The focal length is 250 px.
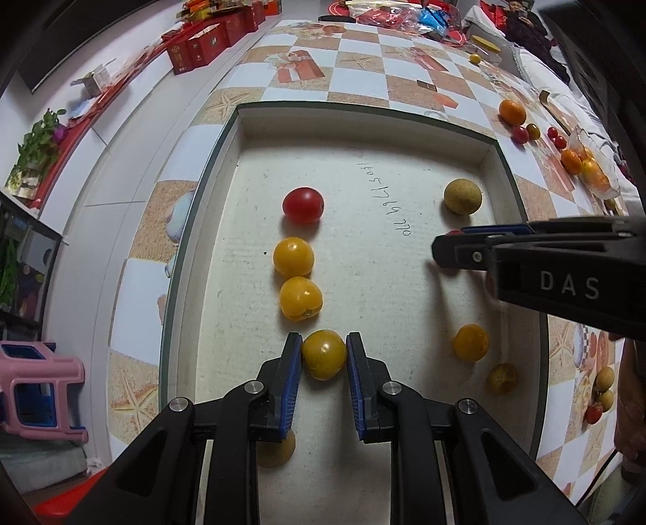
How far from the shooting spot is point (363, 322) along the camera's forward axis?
133 mm

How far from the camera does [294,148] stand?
16.8cm

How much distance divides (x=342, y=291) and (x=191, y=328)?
87 millimetres

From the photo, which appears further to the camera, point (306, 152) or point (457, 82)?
point (457, 82)

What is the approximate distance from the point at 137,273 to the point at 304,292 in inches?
4.77

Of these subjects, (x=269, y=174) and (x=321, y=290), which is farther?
(x=269, y=174)

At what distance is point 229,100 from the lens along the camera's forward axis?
0.188 m

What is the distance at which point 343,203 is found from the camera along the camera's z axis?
0.154 meters

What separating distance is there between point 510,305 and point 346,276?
4.70 inches

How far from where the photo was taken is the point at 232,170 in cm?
15.9

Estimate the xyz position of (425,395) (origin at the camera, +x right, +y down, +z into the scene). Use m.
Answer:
(0.057, 0.068, 0.122)

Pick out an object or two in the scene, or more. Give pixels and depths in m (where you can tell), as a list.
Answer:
- red tomato [303,204]: 0.133 m
- potted plant [38,141]
- yellow tomato [324,353]: 0.108 m
- shallow white tray [363,120]: 0.156 m
- table [355,60]
- pink stool [32,391]

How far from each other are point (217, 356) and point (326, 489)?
10.1 centimetres

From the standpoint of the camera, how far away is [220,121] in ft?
0.584

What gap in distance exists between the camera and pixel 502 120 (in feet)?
0.692

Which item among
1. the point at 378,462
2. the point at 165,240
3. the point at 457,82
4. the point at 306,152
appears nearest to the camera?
the point at 378,462

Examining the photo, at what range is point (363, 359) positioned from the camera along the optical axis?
0.318 ft

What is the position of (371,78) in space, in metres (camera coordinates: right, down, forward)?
(0.052, -0.226, 0.215)
